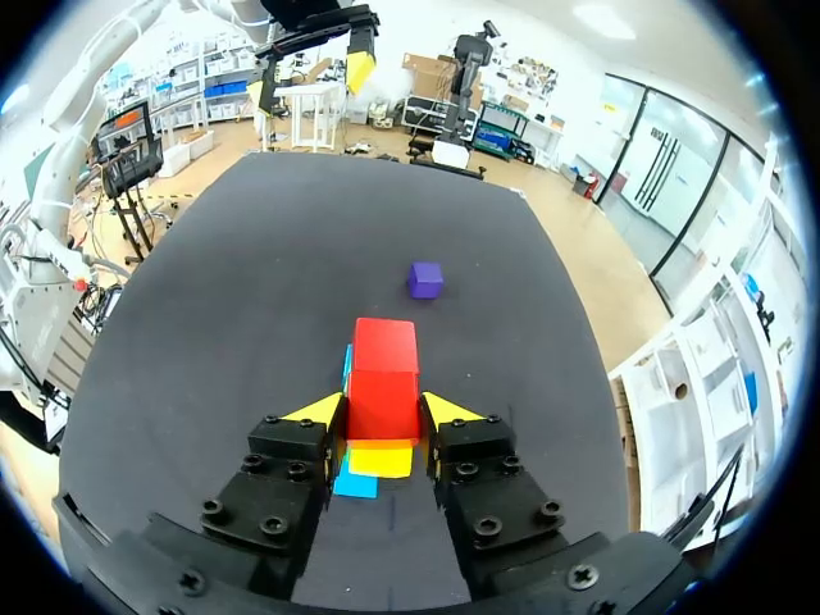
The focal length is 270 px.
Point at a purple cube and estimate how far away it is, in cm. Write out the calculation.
Location: (426, 281)
Edges: (425, 263), (425, 297)
Size in pixels = 297 − 263 = 34 px
Actual size ≈ 3.9 cm
Distance = focal length × actual size / size in pixels = 270 × 3.9 / 34 = 31.0 cm
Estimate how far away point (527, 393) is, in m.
0.251
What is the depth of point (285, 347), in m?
0.244
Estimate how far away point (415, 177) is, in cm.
52.2
